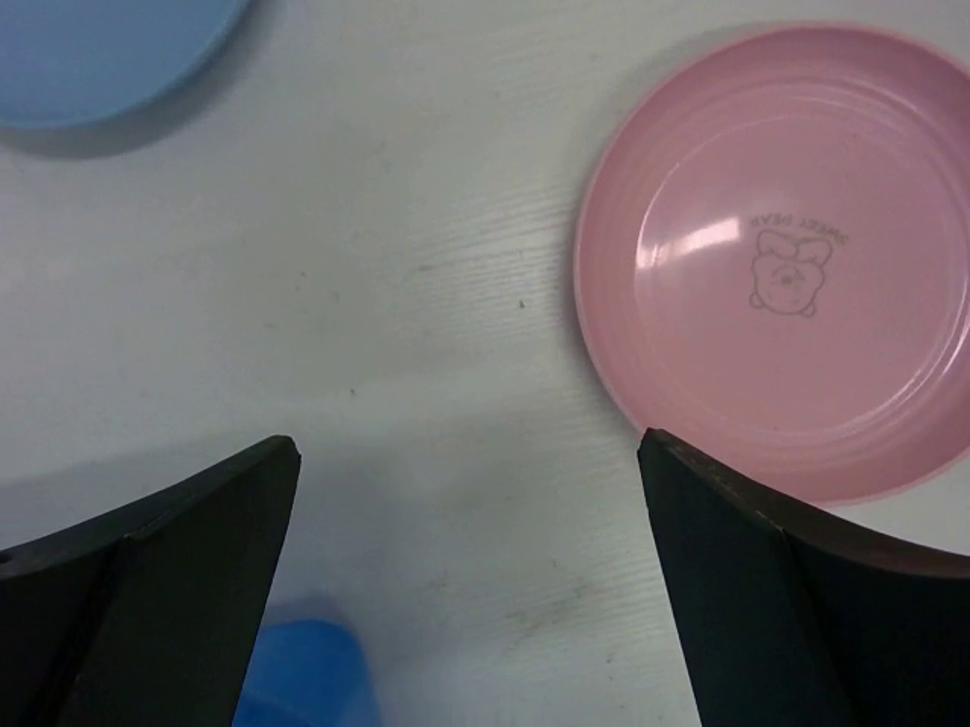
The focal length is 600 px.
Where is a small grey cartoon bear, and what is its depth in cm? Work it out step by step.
Pixel: (790, 264)
Edge pixels: (780, 312), (796, 238)
Span in the image = sqrt((796 - 780)^2 + (312 - 238)^2) = 76 px
Real span ≈ 3.4 cm
Depth = focal length * real span / span in the image = 600 * 3.4 / 76 = 26.8 cm
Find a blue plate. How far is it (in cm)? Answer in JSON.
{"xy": [82, 61], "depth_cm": 26.7}
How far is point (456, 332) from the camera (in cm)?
27.0
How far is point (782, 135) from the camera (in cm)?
26.3
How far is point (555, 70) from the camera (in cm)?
26.6
